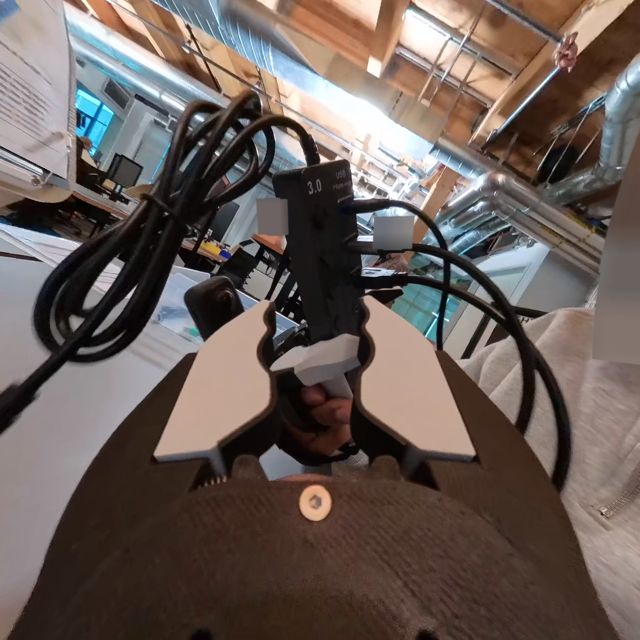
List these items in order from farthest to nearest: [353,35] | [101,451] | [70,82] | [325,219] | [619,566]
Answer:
1. [353,35]
2. [70,82]
3. [619,566]
4. [325,219]
5. [101,451]

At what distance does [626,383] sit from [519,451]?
1.017 ft

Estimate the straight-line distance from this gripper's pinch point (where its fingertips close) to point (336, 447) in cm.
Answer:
13.9

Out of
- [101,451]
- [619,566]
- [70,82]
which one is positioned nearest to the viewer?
[101,451]

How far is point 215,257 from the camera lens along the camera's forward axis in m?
3.800

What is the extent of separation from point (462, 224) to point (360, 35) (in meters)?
2.211

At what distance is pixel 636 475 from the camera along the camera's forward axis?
214 millimetres

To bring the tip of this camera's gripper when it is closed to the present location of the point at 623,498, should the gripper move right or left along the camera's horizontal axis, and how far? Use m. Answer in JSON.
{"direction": "right", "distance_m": 0.242}

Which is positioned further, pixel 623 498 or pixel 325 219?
pixel 623 498

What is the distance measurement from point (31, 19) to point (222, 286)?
0.385 meters

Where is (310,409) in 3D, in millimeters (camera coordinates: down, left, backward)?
(62, 7, -186)

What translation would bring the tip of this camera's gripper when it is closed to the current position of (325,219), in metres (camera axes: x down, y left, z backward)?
(-0.048, -0.005, -0.006)

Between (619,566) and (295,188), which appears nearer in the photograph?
(295,188)

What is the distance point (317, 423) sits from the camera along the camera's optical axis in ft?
0.620

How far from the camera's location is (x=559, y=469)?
24.6 centimetres

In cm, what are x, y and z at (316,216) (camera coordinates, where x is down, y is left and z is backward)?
(-5.7, 0.2, -14.7)

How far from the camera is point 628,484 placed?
21.5 centimetres

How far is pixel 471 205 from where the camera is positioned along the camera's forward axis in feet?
8.892

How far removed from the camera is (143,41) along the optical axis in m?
4.842

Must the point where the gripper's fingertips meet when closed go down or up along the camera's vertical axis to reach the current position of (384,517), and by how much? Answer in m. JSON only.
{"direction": "down", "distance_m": 0.044}

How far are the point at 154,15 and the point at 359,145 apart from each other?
11.687 ft

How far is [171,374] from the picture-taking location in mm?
84

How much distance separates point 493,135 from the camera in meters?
2.349

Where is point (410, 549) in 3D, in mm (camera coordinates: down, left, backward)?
(38, -15, -44)

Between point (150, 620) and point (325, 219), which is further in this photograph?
point (325, 219)

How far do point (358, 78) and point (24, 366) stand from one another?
10.106 feet

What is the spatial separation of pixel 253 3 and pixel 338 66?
2.823 ft
